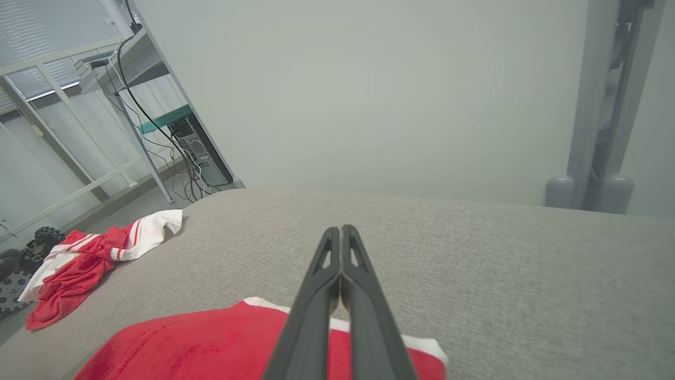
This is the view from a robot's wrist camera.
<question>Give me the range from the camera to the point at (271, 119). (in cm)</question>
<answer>70.9 centimetres</answer>
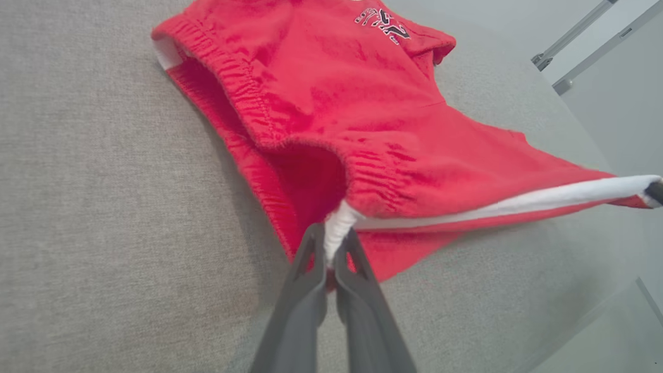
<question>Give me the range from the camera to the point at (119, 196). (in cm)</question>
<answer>15.2 centimetres</answer>
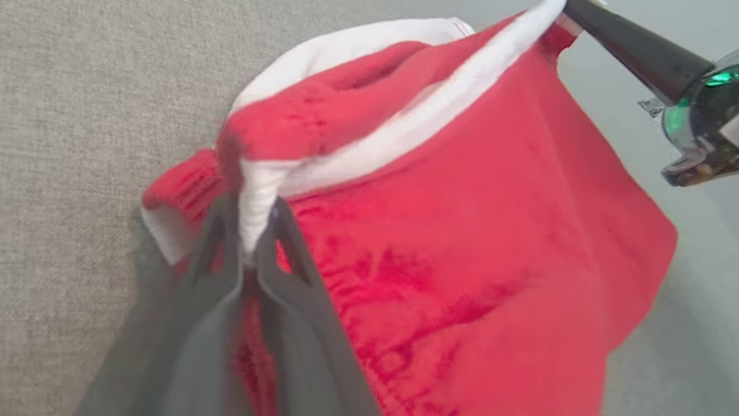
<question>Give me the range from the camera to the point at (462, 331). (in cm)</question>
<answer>17.6 centimetres</answer>
